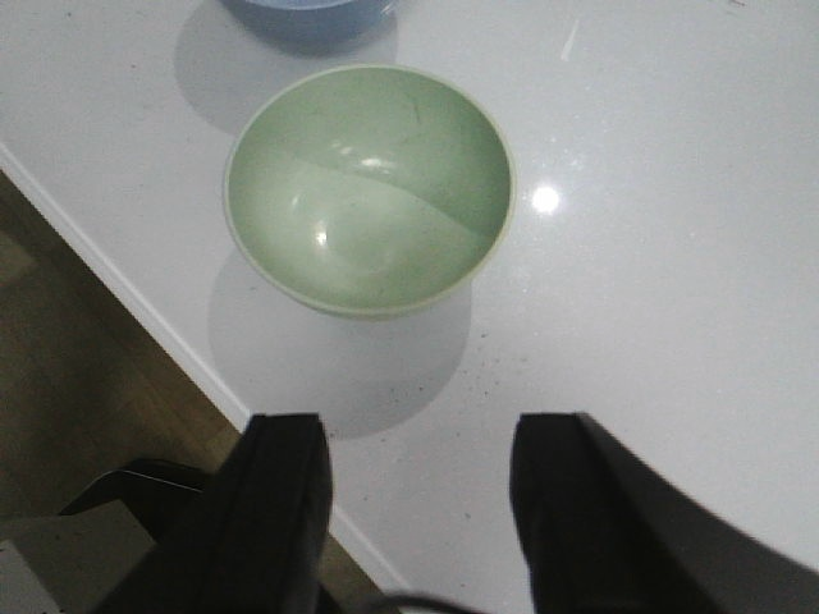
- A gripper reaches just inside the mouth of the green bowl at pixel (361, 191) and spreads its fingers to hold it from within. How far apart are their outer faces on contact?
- 12.2 centimetres.
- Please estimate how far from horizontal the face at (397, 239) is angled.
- 9 deg.
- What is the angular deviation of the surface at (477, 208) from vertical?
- 28 deg.
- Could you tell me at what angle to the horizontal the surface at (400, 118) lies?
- 65 deg.
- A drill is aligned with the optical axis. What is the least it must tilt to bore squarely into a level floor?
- 21 deg.
